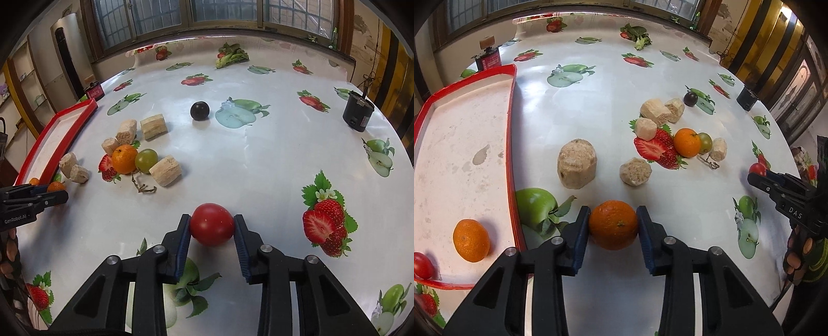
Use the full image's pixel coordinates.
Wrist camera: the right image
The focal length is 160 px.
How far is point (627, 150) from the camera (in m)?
0.170
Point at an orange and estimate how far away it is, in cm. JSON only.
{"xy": [613, 228], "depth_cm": 9.6}
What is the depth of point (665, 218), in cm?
13.8
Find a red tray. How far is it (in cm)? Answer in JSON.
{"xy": [491, 144], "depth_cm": 14.0}
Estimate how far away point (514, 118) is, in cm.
16.7
